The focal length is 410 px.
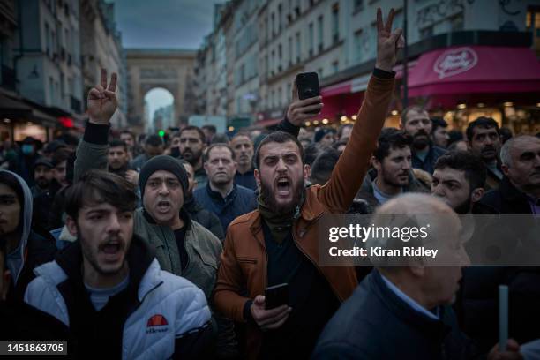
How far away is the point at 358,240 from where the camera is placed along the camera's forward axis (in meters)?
2.69

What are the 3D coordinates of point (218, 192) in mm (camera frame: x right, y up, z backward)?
(-631, -157, -5023)

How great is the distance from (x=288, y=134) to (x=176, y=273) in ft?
4.11

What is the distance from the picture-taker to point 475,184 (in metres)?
3.19

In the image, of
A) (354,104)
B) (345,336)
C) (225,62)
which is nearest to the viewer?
(345,336)

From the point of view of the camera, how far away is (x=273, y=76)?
121ft

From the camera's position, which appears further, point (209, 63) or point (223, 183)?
point (209, 63)

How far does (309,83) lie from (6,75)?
72.6 feet

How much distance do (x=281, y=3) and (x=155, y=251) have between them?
36.1 metres

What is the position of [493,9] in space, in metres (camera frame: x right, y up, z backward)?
(7.16, 5.47, -13.15)

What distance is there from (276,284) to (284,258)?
169 millimetres

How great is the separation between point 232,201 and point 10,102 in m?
13.4

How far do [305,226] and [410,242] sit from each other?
0.91 metres

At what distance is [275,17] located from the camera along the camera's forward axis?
1452 inches

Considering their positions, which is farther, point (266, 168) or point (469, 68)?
point (469, 68)

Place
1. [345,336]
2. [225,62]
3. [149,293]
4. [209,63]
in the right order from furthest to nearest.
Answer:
[209,63] → [225,62] → [149,293] → [345,336]

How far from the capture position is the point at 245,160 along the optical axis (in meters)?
6.71

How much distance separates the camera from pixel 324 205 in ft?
8.84

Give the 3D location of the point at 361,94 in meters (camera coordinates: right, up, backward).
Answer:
(4.06, 3.78, -18.25)

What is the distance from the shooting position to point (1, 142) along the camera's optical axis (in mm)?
17156

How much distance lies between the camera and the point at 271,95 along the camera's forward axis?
38656mm

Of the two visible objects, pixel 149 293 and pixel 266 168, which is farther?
pixel 266 168

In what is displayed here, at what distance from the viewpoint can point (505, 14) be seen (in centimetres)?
1323
